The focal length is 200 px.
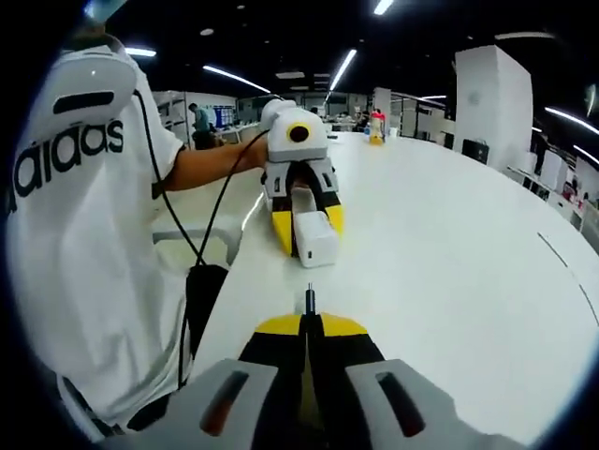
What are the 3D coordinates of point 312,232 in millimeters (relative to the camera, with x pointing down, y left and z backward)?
(3, -2, -183)

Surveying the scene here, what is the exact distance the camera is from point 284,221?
8.09 inches

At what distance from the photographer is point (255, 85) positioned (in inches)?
198.31

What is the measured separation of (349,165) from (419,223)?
322 mm

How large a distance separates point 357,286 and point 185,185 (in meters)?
0.371

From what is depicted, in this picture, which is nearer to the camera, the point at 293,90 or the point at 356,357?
the point at 356,357

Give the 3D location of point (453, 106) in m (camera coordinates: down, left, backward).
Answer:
(-2.186, -2.560, -2.316)

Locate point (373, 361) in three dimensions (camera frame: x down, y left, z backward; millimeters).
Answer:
(52, -25, -62)

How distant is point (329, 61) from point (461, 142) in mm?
3845

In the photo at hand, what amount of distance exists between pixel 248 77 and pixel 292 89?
1561 millimetres

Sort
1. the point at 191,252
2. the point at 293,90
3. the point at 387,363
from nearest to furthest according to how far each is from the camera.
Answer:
the point at 387,363 < the point at 191,252 < the point at 293,90

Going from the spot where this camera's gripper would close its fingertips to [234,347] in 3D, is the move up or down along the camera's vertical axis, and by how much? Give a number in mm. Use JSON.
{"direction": "down", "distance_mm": 31}

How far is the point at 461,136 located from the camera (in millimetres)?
2290

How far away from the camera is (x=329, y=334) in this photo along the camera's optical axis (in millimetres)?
87

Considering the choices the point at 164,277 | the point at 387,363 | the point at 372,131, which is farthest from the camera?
the point at 372,131

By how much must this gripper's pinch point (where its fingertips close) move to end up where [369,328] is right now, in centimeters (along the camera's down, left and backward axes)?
(2.0, -3.3, -0.3)

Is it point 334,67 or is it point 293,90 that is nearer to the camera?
point 334,67

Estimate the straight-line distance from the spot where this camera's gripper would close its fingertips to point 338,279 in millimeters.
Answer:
52

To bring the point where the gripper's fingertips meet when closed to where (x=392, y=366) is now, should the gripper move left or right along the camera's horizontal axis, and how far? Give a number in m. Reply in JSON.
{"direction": "right", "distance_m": 0.019}

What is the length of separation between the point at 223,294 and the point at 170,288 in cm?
20.7

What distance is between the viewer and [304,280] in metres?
0.177

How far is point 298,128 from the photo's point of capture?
21.1 cm

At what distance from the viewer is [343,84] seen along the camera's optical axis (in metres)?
5.152

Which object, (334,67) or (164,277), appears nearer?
(164,277)

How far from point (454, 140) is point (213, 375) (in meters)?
3.893

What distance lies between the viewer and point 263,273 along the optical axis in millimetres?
185

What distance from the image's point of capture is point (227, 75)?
3.894 metres
